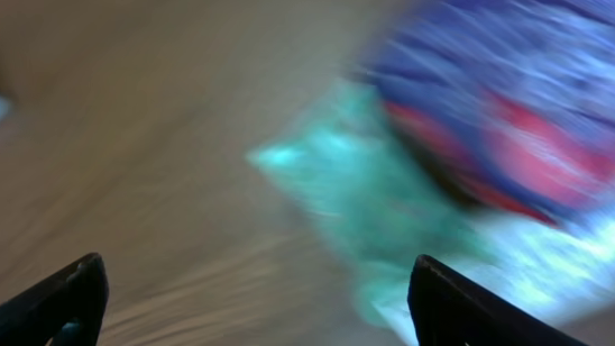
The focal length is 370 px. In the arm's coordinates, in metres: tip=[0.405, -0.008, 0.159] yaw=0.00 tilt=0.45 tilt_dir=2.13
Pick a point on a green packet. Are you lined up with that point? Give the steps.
Green packet: pixel (338, 162)
Spot straight below the gripper: (316, 181)
Gap right in the image: about 0.015 m
Gap up in the image: about 0.014 m
Image right, in the arm's axes = (cos(yaw), sin(yaw)) = (cos(0.00), sin(0.00)) = (1.000, 0.000)
Image up, in the arm's axes = (-sin(yaw), cos(yaw)) = (0.000, 1.000)
Move = gap right * image right + gap up * image up = 0.015 * (1.000, 0.000) + 0.014 * (0.000, 1.000) = (0.015, 0.014) m
New position = tip + move = (0.405, -0.008) + (0.015, 0.014) = (0.420, 0.006) m
Length of the move = sqrt(0.015^2 + 0.014^2) = 0.021 m
Lined up (within 0.02 m)? 0.021 >= 0.02, so no
